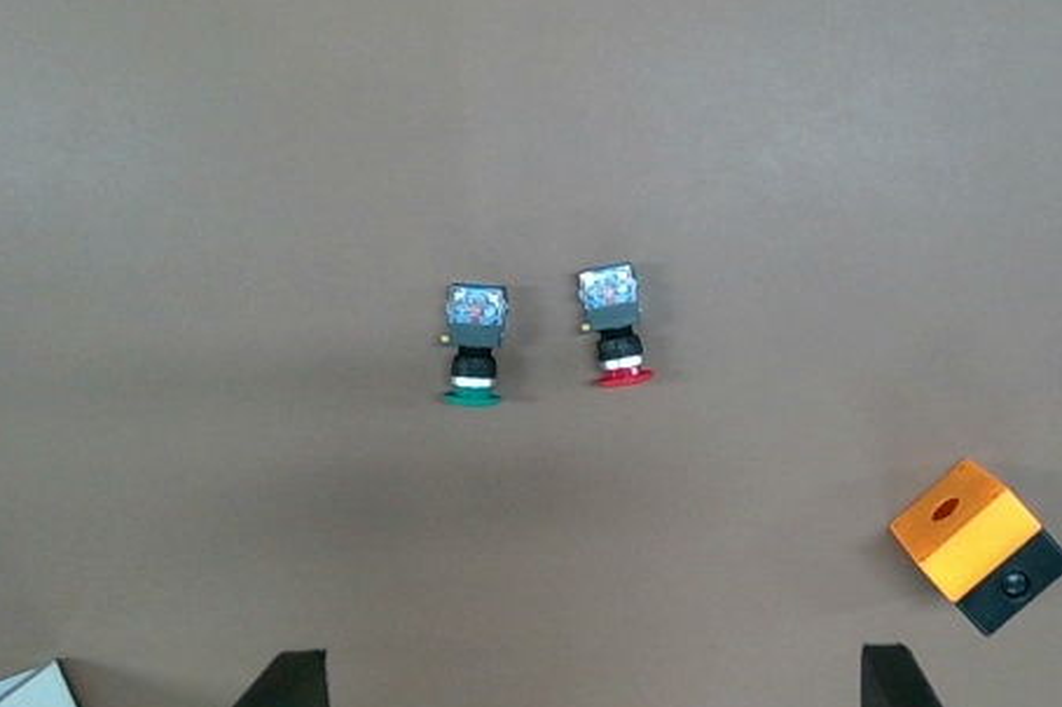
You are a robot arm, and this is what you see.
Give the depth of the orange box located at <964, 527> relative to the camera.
About 21.4in.
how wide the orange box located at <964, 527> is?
About 2.7in.
